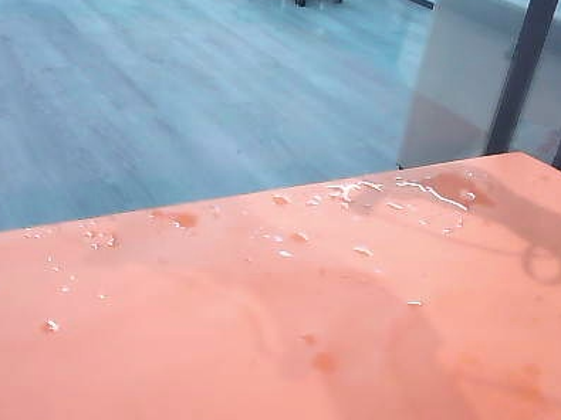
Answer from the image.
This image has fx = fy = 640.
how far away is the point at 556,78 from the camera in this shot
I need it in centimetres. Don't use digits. eighty-three centimetres
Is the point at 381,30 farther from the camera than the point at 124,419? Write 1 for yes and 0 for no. 1
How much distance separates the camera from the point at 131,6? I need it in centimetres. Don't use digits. three hundred seventy-three centimetres
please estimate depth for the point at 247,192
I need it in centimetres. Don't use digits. two hundred five centimetres
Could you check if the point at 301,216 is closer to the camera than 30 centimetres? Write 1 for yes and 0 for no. 0
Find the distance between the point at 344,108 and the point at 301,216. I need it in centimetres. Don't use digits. two hundred thirty-four centimetres
